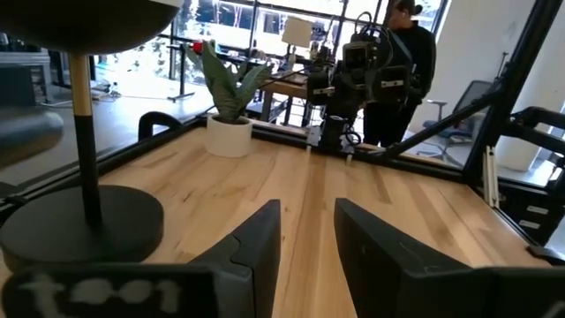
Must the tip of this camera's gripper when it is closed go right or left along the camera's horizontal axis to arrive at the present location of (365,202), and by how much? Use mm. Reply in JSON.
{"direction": "right", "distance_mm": 142}

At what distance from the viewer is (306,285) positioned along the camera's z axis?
32.4 centimetres

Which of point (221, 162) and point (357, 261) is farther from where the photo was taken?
point (221, 162)

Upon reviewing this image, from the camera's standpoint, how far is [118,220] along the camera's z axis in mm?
329

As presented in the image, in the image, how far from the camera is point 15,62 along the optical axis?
2735 mm

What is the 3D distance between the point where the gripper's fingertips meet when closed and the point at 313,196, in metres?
0.421

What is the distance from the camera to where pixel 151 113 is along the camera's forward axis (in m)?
0.676

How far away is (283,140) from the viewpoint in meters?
0.778

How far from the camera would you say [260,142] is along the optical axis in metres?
0.761

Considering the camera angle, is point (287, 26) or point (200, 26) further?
point (200, 26)

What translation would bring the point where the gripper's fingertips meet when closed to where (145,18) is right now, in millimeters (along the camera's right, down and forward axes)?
(-121, -133, 115)

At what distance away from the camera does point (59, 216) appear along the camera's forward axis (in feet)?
1.035

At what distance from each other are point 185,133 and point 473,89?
3175mm

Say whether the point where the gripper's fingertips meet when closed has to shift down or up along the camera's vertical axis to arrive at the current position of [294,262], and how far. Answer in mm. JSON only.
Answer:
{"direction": "down", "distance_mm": 106}

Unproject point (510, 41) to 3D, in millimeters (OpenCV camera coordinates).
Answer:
(2753, -1476, 3440)

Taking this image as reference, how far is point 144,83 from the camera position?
14.457ft

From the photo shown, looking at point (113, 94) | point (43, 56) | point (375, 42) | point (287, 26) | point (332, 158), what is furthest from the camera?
point (113, 94)

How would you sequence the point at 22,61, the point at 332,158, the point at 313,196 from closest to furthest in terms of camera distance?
the point at 313,196 < the point at 332,158 < the point at 22,61

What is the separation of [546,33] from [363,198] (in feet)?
1.749

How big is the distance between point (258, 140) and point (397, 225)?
0.425 m

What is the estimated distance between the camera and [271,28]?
13.202 feet

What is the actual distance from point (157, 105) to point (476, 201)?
13.036ft

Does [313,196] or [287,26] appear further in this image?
[287,26]

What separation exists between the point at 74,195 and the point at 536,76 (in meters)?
4.292

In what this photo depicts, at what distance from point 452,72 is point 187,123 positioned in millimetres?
3909

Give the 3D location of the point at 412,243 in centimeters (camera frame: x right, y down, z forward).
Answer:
(3.2, 2.0, 7.1)

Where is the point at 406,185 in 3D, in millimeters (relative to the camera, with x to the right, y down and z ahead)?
(281, 54, 657)
